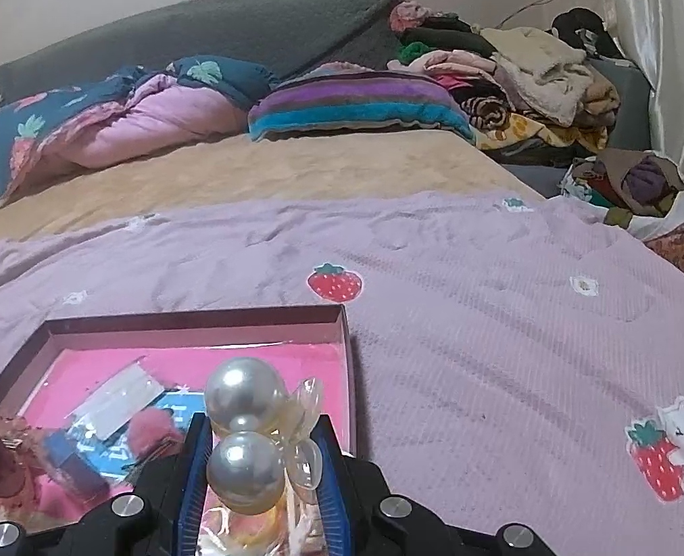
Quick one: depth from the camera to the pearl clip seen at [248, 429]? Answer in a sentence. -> The range from the camera to the pearl clip seen at [248, 429] is 10.7 cm.
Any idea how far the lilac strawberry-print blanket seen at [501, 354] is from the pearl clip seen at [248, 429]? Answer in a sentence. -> The lilac strawberry-print blanket seen at [501, 354] and the pearl clip seen at [248, 429] are 26.8 cm apart.
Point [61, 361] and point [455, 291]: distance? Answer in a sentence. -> Measured in 3D, the distance from point [61, 361] to point [455, 291] is 40.3 cm.
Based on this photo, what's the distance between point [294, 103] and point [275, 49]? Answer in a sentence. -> As the crow flies, point [294, 103] to point [275, 49] is 88.3 cm.
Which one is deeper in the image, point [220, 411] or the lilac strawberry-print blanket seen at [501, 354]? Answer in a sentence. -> Of the lilac strawberry-print blanket seen at [501, 354] and point [220, 411], the more distant from the viewpoint is the lilac strawberry-print blanket seen at [501, 354].
